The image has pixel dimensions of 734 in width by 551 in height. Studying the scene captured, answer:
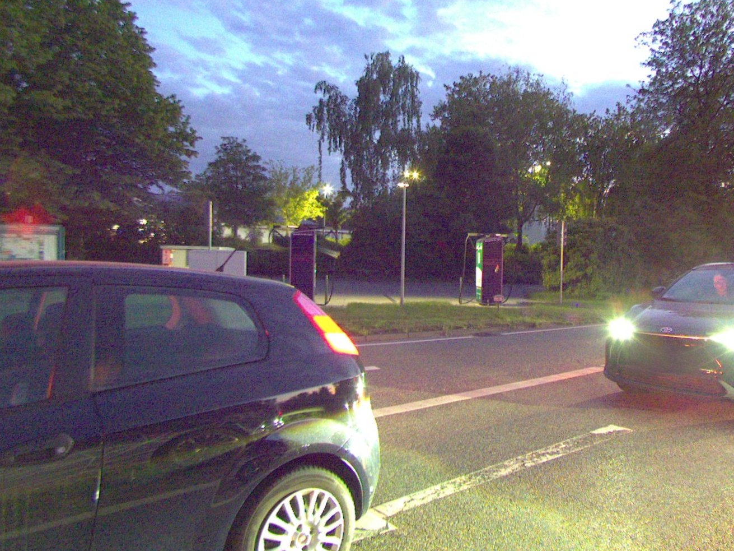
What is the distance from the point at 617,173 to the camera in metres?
52.5

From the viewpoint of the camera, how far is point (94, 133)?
22868mm

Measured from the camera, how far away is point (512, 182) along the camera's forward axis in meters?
35.6

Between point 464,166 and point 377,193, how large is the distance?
6.35 metres

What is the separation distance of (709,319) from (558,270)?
18276 millimetres

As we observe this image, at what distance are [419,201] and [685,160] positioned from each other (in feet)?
56.3

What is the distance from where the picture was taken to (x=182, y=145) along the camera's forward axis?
21483 millimetres

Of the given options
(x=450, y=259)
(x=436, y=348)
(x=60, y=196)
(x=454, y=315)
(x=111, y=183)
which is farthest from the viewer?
(x=450, y=259)

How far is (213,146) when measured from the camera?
155ft

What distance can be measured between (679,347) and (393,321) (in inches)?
317

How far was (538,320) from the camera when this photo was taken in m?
13.6

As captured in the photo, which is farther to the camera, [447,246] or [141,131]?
[447,246]

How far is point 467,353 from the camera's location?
372 inches

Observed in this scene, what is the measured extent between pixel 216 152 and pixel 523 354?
140 feet

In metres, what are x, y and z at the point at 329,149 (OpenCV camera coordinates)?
(-2.28, -7.60, 35.02)

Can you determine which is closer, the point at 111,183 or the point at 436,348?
the point at 436,348

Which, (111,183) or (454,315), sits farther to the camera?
(111,183)

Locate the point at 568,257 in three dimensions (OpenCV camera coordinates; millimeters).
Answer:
(8971, -788, 23964)

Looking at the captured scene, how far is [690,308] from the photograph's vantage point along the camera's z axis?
234 inches

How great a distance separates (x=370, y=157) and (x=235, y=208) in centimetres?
1697

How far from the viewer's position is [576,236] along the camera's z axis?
74.2ft

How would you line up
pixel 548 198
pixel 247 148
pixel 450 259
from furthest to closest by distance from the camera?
pixel 247 148, pixel 548 198, pixel 450 259

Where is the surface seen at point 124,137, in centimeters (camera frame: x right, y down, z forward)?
(-862, -477, 2065)
